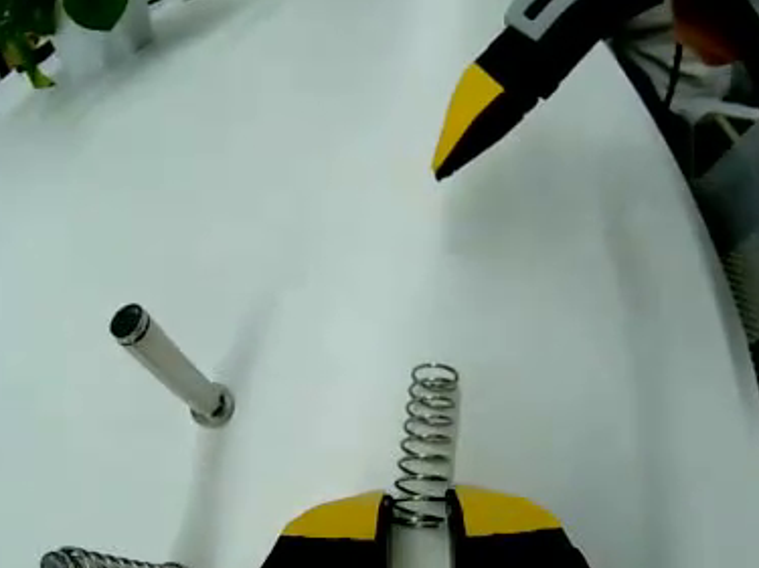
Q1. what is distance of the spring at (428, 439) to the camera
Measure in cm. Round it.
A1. 14

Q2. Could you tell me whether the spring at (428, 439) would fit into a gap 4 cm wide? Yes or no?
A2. yes

